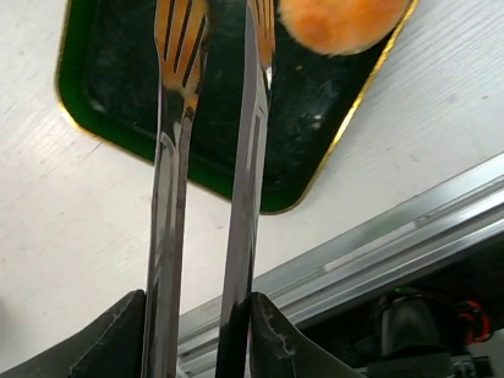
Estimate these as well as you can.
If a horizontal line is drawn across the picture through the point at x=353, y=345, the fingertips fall above it.
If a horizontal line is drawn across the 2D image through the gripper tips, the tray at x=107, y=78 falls above it.
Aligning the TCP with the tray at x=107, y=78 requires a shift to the left.
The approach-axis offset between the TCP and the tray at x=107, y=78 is 215 mm.
